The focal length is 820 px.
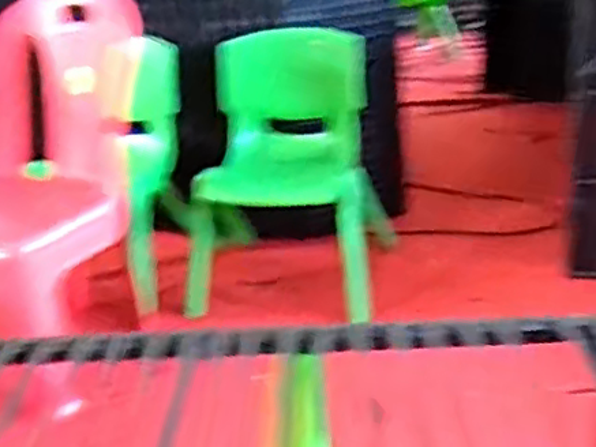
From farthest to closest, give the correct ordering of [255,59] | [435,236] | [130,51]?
[435,236] → [255,59] → [130,51]

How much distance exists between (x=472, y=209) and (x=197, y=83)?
2.391ft

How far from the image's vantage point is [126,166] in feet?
5.011

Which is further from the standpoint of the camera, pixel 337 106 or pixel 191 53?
pixel 191 53

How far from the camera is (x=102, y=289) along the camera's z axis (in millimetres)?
1775

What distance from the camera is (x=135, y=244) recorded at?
166.0 cm

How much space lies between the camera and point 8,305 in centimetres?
129.3

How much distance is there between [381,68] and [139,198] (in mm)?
574

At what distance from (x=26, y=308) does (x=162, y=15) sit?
31.85 inches

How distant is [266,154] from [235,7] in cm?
36.9

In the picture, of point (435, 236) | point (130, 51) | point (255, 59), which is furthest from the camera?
point (435, 236)

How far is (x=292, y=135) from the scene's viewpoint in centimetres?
172.7

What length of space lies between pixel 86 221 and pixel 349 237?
494 mm

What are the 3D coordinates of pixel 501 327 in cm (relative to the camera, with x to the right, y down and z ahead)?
(15.4, 7.9, 61.7)

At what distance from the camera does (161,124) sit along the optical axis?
1.801m

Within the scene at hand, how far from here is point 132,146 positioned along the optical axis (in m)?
1.566

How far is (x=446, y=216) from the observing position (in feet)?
6.483

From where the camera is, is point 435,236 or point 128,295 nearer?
point 128,295

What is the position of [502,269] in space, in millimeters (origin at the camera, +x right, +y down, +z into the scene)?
(458, 102, 1824)

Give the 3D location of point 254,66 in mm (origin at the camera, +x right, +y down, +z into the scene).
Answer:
(-94, -338, 1760)

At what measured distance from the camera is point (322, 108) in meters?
1.696

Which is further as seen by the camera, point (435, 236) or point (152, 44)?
point (435, 236)

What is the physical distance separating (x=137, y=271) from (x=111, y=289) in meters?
0.123
